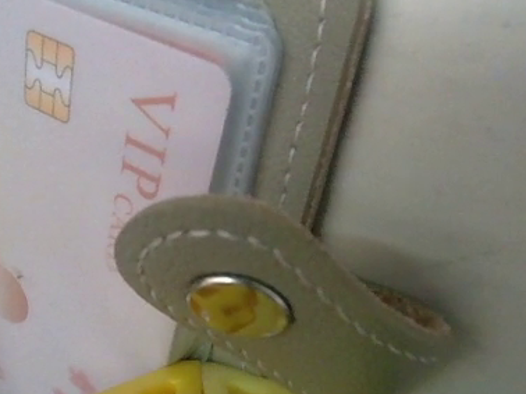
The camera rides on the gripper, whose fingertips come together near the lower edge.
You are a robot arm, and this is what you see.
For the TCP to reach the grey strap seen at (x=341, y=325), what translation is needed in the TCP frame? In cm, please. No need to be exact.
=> Right: 1 centimetre, up: 3 centimetres and back: 2 centimetres
